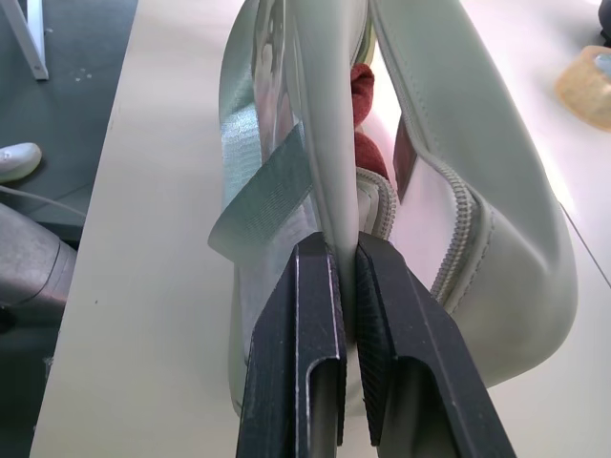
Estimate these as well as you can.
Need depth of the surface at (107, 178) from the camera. 25.1 cm
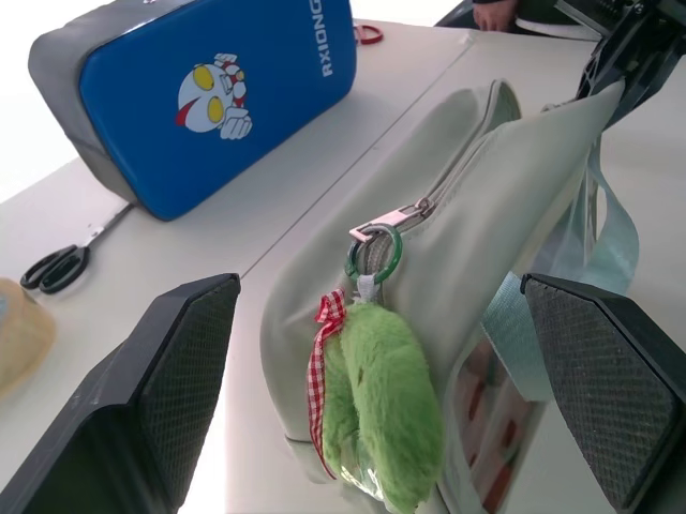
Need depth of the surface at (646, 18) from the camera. 21.1 cm
